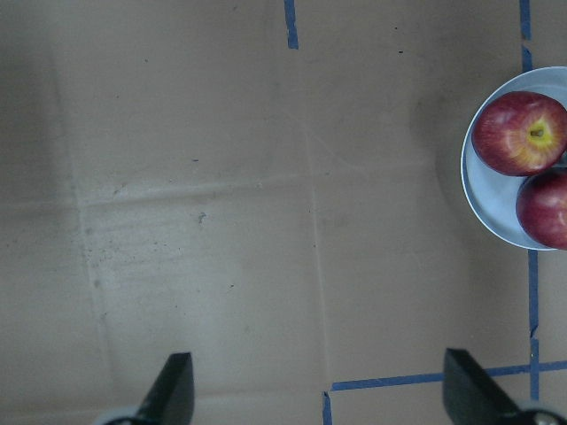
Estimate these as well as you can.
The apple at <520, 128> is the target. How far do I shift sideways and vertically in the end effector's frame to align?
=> You'd move 192 mm to the right and 111 mm up.
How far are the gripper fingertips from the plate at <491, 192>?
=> Around 347 mm to the plate at <491, 192>.
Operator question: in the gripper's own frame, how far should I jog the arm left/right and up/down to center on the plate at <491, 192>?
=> The alignment correction needed for the plate at <491, 192> in the end effector's frame is 201 mm to the right and 52 mm up.
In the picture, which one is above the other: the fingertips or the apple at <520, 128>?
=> In the picture, the apple at <520, 128> is above the fingertips.
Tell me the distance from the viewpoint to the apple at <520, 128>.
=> Around 358 mm.
